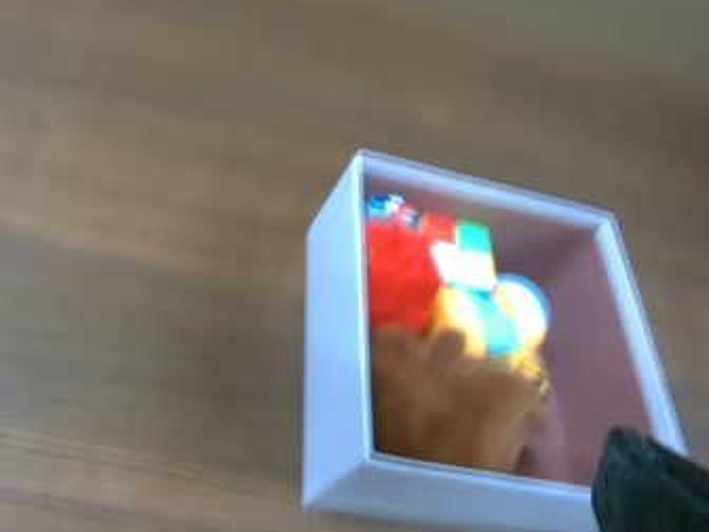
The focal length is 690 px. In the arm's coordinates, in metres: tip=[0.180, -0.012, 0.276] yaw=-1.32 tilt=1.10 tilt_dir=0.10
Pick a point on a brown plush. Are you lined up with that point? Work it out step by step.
Brown plush: at (454, 404)
Going straight down, the gripper lands: below the image
Gap right in the image ≈ 0.166 m
Gap up in the image ≈ 0.105 m
Image right, in the arm's axes = (cos(yaw), sin(yaw)) = (cos(-1.32), sin(-1.32)) = (0.248, -0.969)
Image up, in the arm's axes = (-sin(yaw), cos(yaw)) = (0.969, 0.248)
Move = gap right · image right + gap up · image up = 0.166 · (0.248, -0.969) + 0.105 · (0.969, 0.248) = (0.143, -0.135) m
Goal = tip + move = (0.180, -0.012) + (0.143, -0.135) = (0.323, -0.147) m
Distance to move = √(0.143² + (-0.135)²) = 0.197 m
Lined up (within 0.02 m)? 0.197 ≥ 0.02, so no
